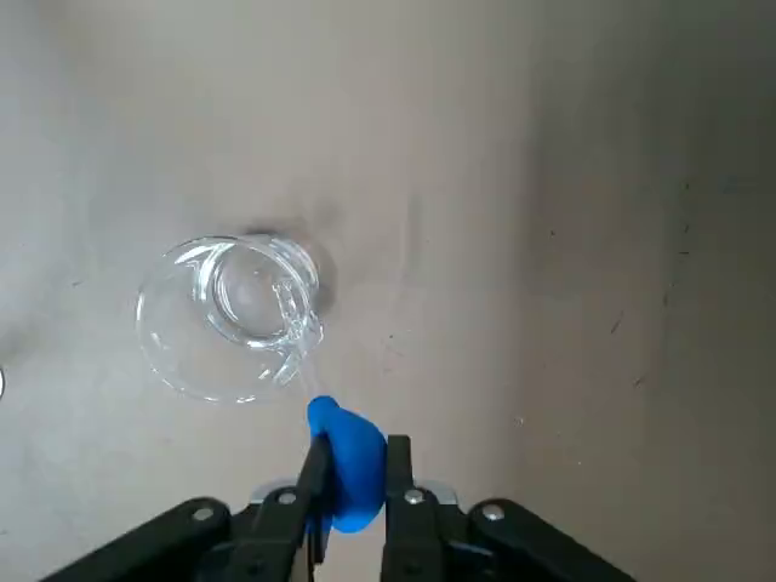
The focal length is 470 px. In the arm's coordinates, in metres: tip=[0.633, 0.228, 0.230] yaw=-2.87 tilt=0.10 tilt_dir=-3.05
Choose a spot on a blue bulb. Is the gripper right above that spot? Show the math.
Blue bulb: pixel (349, 467)
Going straight down, the gripper lands at: (363, 457)
Offset right in the picture: about -0.005 m
Offset up in the picture: about 0.005 m (measured in the arm's xy plane; from this camera angle, the point appears below the landing spot)
Picture right, in the arm's axes = (cos(yaw), sin(yaw)) = (cos(-2.87), sin(-2.87)) = (-0.963, -0.268)
Picture up, in the arm's axes = (-sin(yaw), cos(yaw)) = (0.268, -0.963)
Move = offset right * picture right + offset up * picture up = -0.005 * (-0.963, -0.268) + 0.005 * (0.268, -0.963) = (0.006, -0.003) m
Goal = tip + move = (0.633, 0.228) + (0.006, -0.003) = (0.639, 0.225) m
Length of the move = sqrt(0.006^2 + (-0.003)^2) = 0.007 m
Lined up (within 0.02 m)? 0.007 < 0.02, so yes
